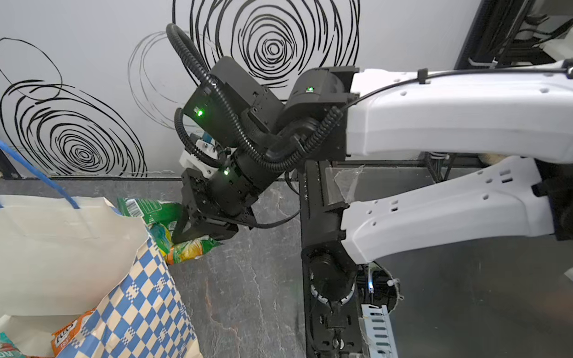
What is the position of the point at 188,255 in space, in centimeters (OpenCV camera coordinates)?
(-14.0, 10.2, 41.3)

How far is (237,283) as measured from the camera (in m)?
0.501

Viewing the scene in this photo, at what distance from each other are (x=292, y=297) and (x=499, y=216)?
11.90 inches

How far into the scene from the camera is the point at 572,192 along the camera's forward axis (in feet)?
0.884

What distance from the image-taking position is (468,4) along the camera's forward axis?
55.7 cm

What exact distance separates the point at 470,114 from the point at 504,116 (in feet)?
0.073

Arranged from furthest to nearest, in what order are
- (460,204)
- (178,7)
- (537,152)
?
1. (178,7)
2. (460,204)
3. (537,152)

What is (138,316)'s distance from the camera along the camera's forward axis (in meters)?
0.229

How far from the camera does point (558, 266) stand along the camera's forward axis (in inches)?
21.54

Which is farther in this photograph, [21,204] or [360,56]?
[360,56]

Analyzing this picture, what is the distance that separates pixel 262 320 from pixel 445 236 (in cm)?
28.0

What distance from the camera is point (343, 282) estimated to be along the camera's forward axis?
1.404 ft

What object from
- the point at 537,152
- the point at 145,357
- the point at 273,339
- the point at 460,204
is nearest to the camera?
the point at 145,357

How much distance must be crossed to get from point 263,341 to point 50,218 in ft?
1.040

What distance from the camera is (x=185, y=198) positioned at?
0.366 m

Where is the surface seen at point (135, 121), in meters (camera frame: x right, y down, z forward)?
(-0.331, -0.114, 0.663)

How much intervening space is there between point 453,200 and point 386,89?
0.428 feet

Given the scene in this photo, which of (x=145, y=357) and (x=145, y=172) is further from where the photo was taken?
(x=145, y=172)

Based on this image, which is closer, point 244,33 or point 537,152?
point 537,152

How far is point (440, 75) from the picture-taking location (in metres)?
0.272

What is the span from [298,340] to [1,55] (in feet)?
2.398

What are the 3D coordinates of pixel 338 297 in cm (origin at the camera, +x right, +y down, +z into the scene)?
(7.7, 16.9, 45.6)

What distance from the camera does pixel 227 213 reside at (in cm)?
36.7
